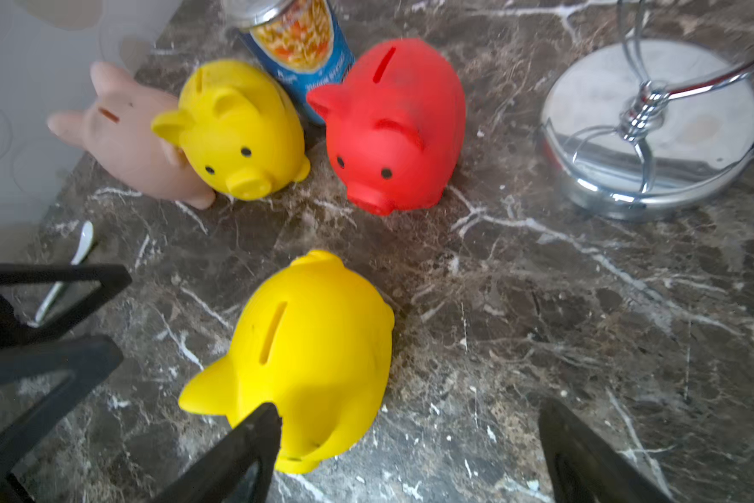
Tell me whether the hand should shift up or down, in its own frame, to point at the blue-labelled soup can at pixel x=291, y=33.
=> In the gripper's frame, pointing straight at the blue-labelled soup can at pixel x=291, y=33 requires the gripper to move up.
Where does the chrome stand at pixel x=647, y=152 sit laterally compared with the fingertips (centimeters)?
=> Roughly 17.3 cm to the right for the chrome stand at pixel x=647, y=152.
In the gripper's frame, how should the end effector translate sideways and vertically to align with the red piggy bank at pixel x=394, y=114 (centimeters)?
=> The sideways and vertical offset from the gripper's axis to the red piggy bank at pixel x=394, y=114 is 0.9 cm to the left and 8.1 cm up.
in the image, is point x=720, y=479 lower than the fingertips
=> Yes.
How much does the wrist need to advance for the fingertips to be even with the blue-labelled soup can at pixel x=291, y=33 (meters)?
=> Around 0.224 m forward.
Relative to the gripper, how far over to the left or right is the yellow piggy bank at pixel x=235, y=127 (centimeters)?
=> It's 13.9 cm to the left.
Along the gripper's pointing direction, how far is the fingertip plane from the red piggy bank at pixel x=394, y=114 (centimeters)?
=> 11.5 cm more.
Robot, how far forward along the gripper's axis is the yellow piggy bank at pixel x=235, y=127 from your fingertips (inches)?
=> 7.1 in forward.
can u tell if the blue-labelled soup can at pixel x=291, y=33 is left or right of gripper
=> I'm going with left.
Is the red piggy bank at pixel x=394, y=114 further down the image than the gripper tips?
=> No.
